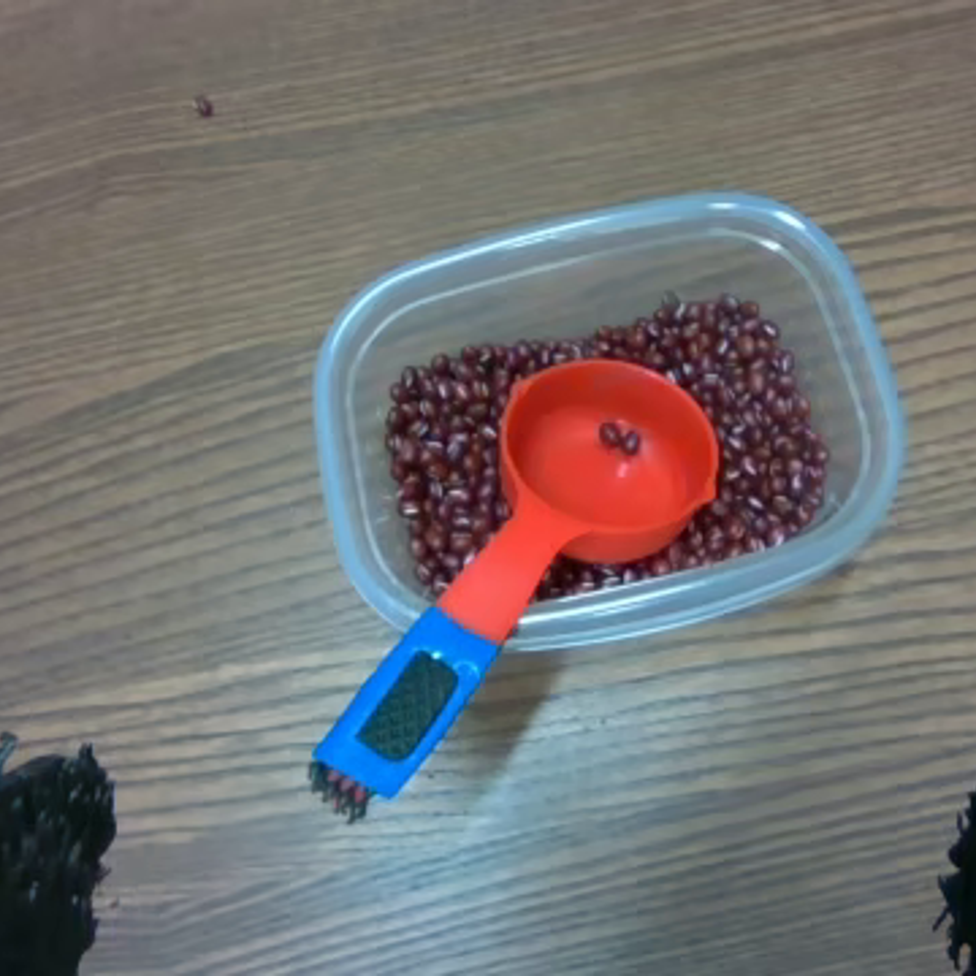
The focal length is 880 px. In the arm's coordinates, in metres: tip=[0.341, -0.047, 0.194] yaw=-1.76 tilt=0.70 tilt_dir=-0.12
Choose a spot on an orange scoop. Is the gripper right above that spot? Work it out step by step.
Orange scoop: pixel (559, 478)
Going straight down, the gripper lands at: (580, 752)
Offset right in the picture ~ -0.005 m
Offset up in the picture ~ 0.084 m
Picture right, in the arm's axes = (cos(yaw), sin(yaw)) = (cos(-1.76), sin(-1.76)) = (-0.188, -0.982)
Picture up, in the arm's axes = (-sin(yaw), cos(yaw)) = (0.982, -0.188)
Move = offset right * picture right + offset up * picture up = -0.005 * (-0.188, -0.982) + 0.084 * (0.982, -0.188) = (0.083, -0.011) m
Goal = tip + move = (0.341, -0.047) + (0.083, -0.011) = (0.424, -0.058) m
Distance to move = sqrt(0.083**2 + (-0.011)**2) = 0.084 m
Lined up (within 0.02 m)? 0.084 >= 0.02, so no
